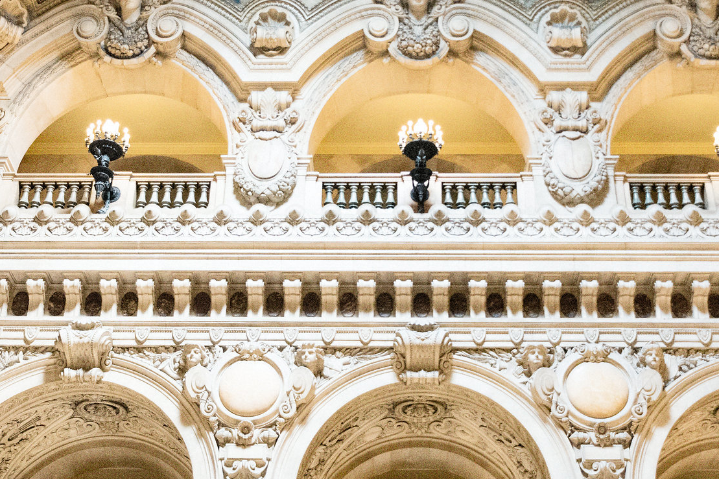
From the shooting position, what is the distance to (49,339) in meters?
11.9

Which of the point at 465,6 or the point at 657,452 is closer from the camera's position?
the point at 657,452

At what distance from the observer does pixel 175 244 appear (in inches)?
468

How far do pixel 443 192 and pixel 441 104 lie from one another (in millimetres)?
2546

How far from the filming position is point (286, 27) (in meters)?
13.8

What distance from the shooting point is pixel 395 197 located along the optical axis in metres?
12.9

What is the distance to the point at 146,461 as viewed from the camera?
1338 cm

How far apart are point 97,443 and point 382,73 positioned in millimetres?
5418

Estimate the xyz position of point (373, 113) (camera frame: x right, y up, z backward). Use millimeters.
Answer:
(190, 1680, -15345)

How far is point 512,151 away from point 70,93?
5768 millimetres

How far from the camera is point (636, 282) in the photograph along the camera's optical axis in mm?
11738

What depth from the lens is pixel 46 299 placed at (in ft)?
39.4

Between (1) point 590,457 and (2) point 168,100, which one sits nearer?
(1) point 590,457

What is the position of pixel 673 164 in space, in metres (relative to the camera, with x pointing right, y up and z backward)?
(4.18, 0.99, -15.32)

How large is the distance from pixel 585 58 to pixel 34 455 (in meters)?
7.78

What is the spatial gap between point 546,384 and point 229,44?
5559 mm

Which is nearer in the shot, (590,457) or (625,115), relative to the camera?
(590,457)

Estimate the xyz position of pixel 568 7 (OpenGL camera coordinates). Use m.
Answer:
(2.50, 2.78, -13.74)

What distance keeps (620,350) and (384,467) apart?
10.7 ft

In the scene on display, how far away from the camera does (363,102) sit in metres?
14.4

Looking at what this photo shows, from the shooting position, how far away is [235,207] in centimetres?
1277
